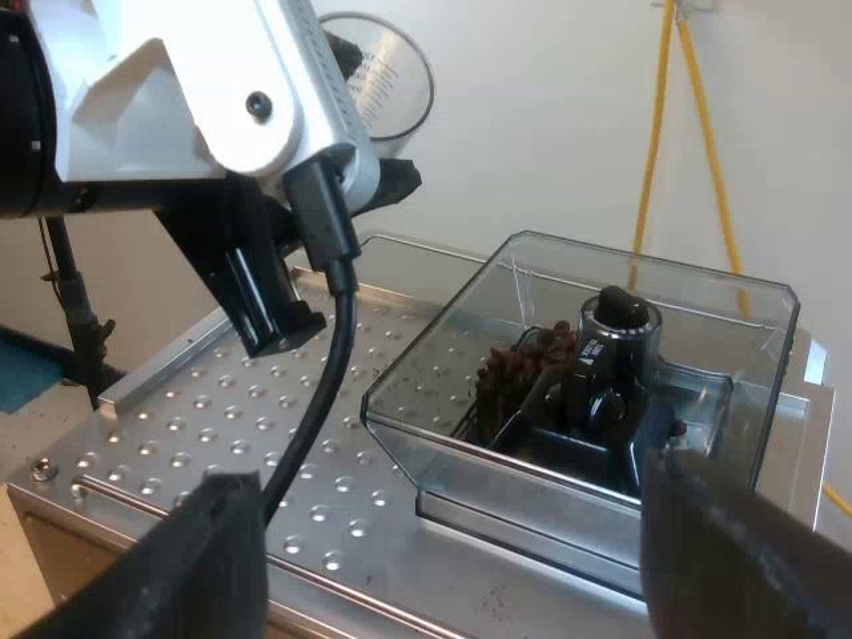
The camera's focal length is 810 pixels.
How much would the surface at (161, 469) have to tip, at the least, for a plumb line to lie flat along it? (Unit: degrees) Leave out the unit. 90
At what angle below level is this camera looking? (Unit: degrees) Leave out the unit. 33
